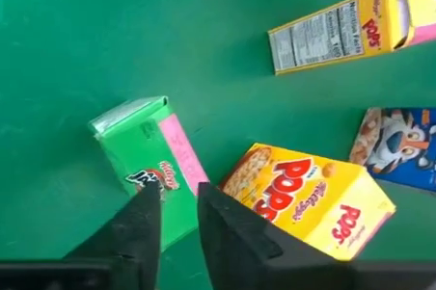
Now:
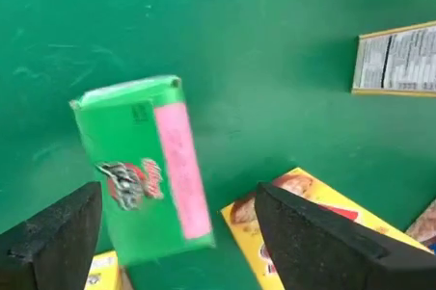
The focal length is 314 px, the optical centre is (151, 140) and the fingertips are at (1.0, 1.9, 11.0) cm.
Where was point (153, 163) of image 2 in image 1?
[167, 163]
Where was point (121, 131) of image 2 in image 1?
[138, 146]
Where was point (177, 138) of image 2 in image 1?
[178, 139]
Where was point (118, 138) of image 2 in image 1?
[137, 152]
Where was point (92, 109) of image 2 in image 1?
[111, 136]
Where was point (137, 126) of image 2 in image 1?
[148, 139]
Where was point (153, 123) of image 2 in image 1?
[160, 134]
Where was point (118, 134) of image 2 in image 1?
[136, 149]
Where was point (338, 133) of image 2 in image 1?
[276, 107]
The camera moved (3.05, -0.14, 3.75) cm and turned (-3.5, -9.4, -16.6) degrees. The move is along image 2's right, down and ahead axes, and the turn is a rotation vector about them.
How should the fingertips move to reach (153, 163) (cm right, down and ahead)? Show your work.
In image 1: (167, 163)
Lens distortion: small
With the camera's turn undone = (167, 163) rotated by (3.5, 9.4, 16.6) degrees = (214, 155)
Shift in x = 214 - 153 = 61 px
Pixels from centre = 214 - 151 = 63 px
Depth = (focal length · move right - pixels from centre · move ahead) / shift = (314 · 3.05 - 63 · 3.75) / 61 = (957.7 - 236.25) / 61 = 721.45 / 61 = 11.8 cm
Right of the camera = (x - centre x) · depth / focal length = (153 - 151) · 11.8 / 314 = 0.1 cm
Down from the camera = (y - centre y) · depth / focal length = (163 - 140) · 11.8 / 314 = 0.9 cm
From the fingertips = (right, down, depth) - fingertips = (0.1, 0.9, 11.8) - (1.0, 1.9, 11.0) = (-0.9, -1.0, 0.8) cm
If I closed now, would that point be between the fingertips? maybe
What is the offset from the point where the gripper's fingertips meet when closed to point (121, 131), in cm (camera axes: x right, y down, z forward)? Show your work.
In image 1: (138, 146)
Lens distortion: small
With the camera's turn undone = (138, 146) rotated by (3.5, 9.4, 16.6) degrees = (191, 130)
Shift in x = 191 - 121 = 70 px
Pixels from centre = 191 - 151 = 40 px
Depth = (focal length · move right - pixels from centre · move ahead) / shift = (314 · 3.05 - 40 · 3.75) / 70 = (957.7 - 150) / 70 = 807.7 / 70 = 11.5 cm
Right of the camera = (x - centre x) · depth / focal length = (121 - 151) · 11.5 / 314 = -1.1 cm
Down from the camera = (y - centre y) · depth / focal length = (131 - 140) · 11.5 / 314 = -0.3 cm
From the fingertips = (right, down, depth) - fingertips = (-1.1, -0.3, 11.5) - (1.0, 1.9, 11.0) = (-2.1, -2.2, 0.5) cm
If I closed now, would that point be between the fingertips? no
